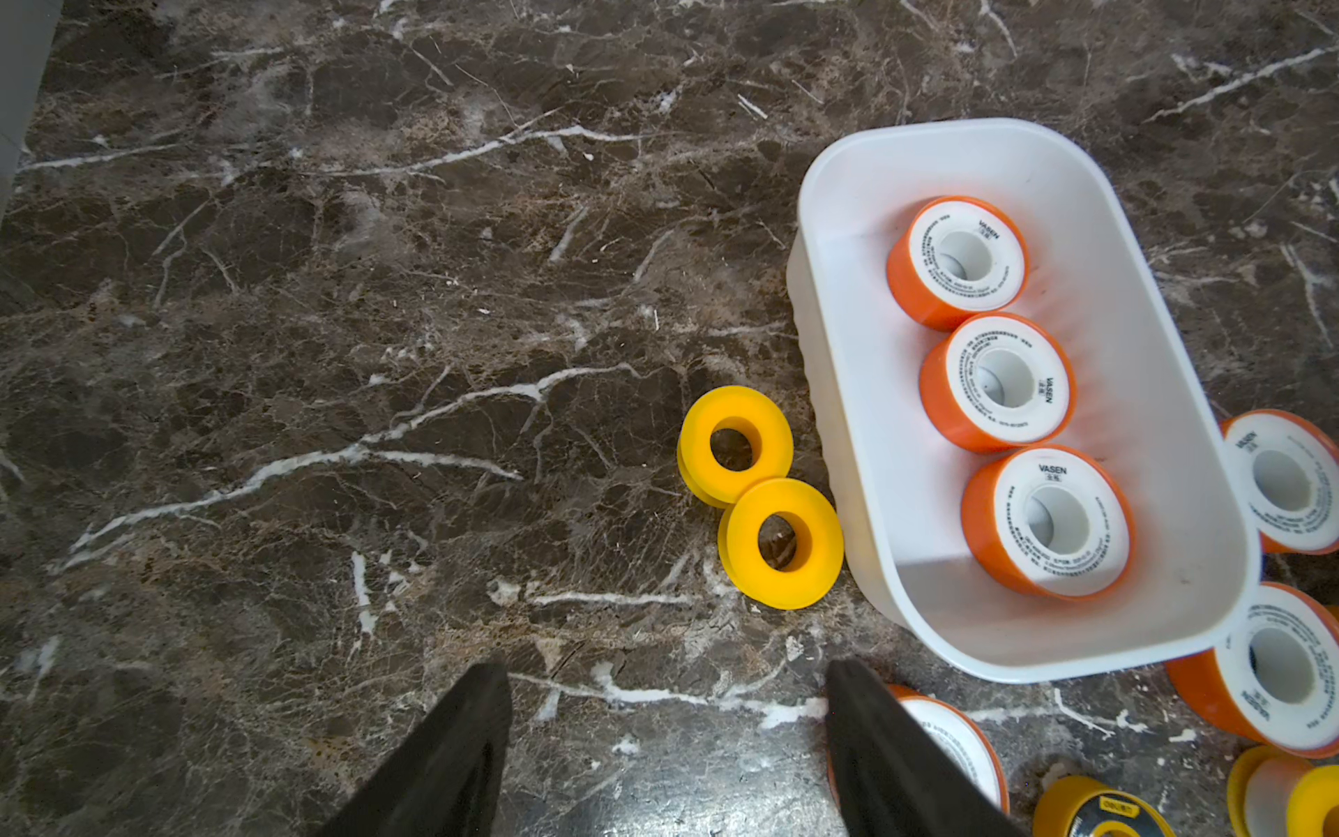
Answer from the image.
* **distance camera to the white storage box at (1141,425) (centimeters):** 23.0
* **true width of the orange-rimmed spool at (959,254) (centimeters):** 7.8
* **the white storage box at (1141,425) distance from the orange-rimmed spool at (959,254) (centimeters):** 12.2
